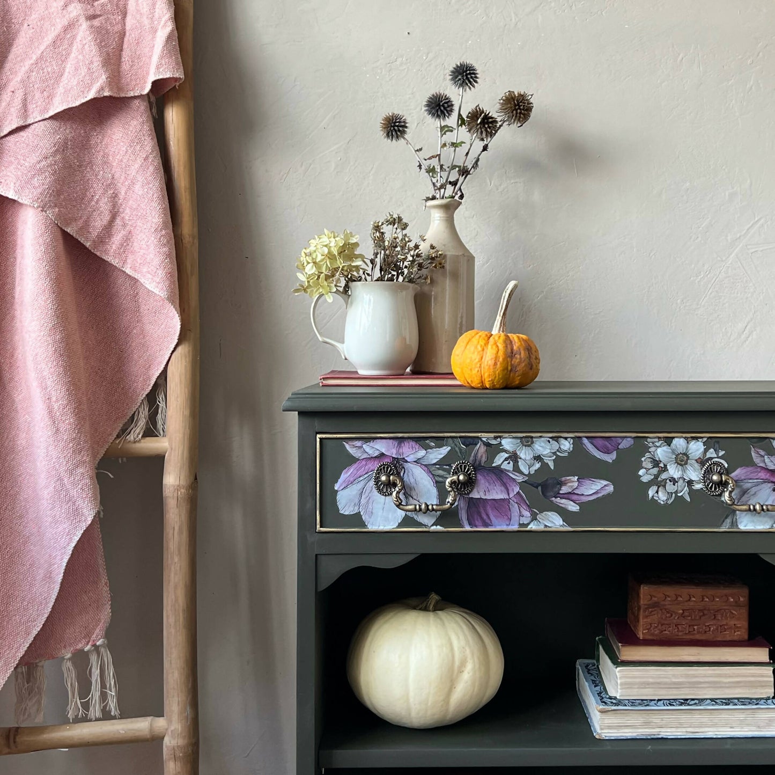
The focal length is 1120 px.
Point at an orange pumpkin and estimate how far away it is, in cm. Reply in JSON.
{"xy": [496, 355], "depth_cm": 128.1}
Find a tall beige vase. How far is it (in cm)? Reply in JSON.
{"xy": [444, 292], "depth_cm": 144.0}
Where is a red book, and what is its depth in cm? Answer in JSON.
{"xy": [386, 380], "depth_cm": 136.4}
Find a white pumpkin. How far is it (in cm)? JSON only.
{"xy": [425, 663], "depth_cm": 130.2}
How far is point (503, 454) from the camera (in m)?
1.249
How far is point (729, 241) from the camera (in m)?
1.565
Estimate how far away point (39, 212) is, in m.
1.367
